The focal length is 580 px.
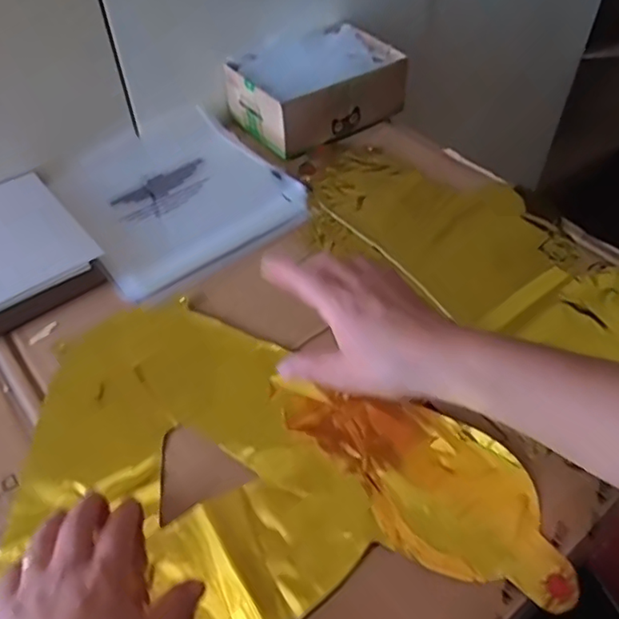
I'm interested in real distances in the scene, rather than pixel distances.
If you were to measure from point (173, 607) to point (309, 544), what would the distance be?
0.094 meters

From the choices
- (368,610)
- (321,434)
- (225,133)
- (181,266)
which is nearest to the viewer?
(368,610)

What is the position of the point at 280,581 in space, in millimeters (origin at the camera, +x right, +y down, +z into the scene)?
(-19, 177, 379)

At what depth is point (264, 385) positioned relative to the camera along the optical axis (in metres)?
0.467

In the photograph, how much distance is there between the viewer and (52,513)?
1.339 feet

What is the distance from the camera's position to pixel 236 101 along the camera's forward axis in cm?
70.9

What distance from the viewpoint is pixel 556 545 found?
397 millimetres

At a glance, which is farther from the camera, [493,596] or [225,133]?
[225,133]

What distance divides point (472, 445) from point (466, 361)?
0.105 meters

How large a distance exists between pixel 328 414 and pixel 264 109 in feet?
1.254

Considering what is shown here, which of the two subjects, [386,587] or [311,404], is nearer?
[386,587]

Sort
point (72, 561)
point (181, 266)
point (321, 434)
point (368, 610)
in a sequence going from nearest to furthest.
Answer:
point (72, 561) → point (368, 610) → point (321, 434) → point (181, 266)

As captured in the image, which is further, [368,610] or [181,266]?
[181,266]

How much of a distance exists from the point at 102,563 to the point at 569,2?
1.131 m

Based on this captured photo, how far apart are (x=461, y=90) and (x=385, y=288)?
0.969 meters

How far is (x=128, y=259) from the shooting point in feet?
1.851

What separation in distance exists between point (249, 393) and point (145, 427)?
0.276ft

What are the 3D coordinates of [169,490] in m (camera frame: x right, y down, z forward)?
(-0.100, 0.129, 0.417)

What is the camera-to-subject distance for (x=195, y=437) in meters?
0.442

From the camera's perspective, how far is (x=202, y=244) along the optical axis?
58.5 cm

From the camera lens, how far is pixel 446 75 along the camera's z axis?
3.968 ft

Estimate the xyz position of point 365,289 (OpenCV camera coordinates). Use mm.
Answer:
(37, -14, 393)

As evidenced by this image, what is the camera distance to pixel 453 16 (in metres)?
1.131
